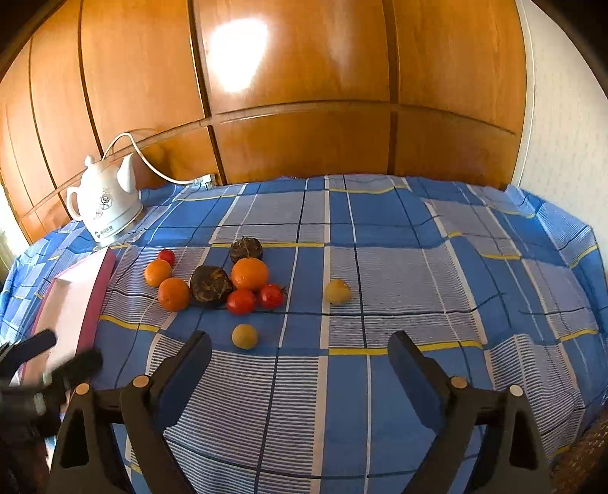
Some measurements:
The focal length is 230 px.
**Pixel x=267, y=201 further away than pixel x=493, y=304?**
Yes

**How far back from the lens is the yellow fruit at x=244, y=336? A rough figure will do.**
The camera is 20 cm from the yellow fruit at x=244, y=336.

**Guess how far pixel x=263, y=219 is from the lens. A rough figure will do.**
Its depth is about 37 cm.

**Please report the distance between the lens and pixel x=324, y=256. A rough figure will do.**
About 30 cm from the camera.

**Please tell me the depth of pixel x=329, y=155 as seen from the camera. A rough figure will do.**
Roughly 46 cm from the viewpoint.

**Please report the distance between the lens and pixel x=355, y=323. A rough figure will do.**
Looks like 22 cm.

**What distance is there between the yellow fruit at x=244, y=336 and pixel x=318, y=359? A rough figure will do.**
About 7 cm.

